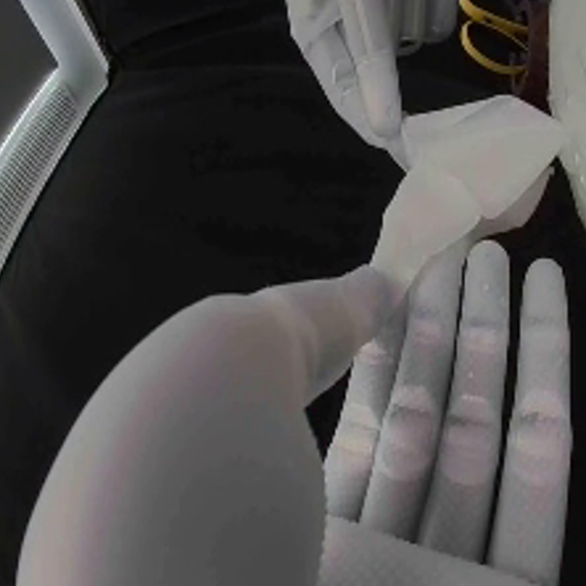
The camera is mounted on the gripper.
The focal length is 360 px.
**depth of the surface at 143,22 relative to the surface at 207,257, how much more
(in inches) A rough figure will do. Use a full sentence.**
The surface at 143,22 sits deeper in the scene than the surface at 207,257, by 16 inches.

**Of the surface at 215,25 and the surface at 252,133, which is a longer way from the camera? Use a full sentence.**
Of the surface at 215,25 and the surface at 252,133, the one with the larger depth is the surface at 215,25.

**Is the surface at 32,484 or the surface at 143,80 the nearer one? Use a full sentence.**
Between the surface at 32,484 and the surface at 143,80, the one more in the foreground is the surface at 32,484.

